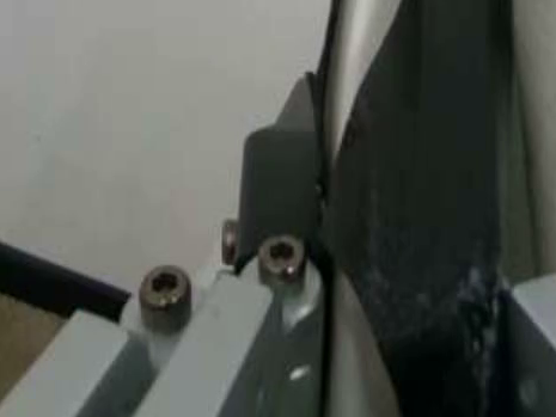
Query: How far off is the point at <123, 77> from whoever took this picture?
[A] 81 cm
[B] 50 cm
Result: B
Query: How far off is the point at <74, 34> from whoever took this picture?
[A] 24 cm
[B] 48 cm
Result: B
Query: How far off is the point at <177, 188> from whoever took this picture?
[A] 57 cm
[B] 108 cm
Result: A
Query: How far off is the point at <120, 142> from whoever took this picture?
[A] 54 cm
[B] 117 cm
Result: A
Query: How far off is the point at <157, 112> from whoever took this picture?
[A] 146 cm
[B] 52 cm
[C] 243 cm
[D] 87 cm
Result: B
